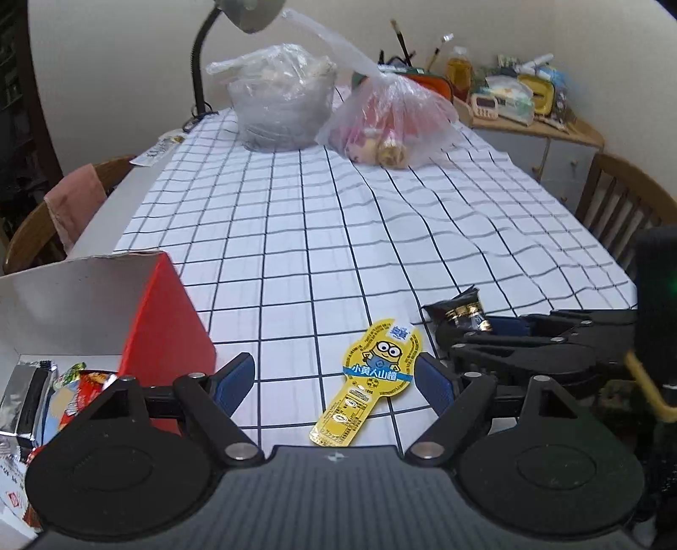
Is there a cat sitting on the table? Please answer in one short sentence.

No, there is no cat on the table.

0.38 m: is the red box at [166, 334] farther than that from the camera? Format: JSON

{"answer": false}

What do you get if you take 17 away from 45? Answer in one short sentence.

Taking 17 away from 45 leaves 28.

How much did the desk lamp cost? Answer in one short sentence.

I can't tell the lamp's price from the photo.

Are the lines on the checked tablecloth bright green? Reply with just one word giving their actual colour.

Black

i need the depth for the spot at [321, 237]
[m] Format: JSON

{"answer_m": 0.354}

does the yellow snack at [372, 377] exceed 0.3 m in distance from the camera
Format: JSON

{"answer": false}

